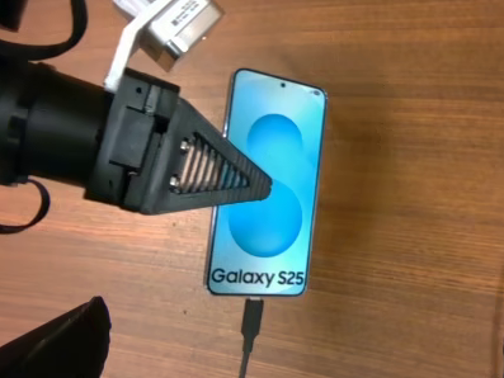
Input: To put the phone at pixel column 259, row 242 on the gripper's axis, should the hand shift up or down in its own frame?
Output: down
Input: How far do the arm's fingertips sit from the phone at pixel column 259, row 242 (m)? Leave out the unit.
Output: 0.167
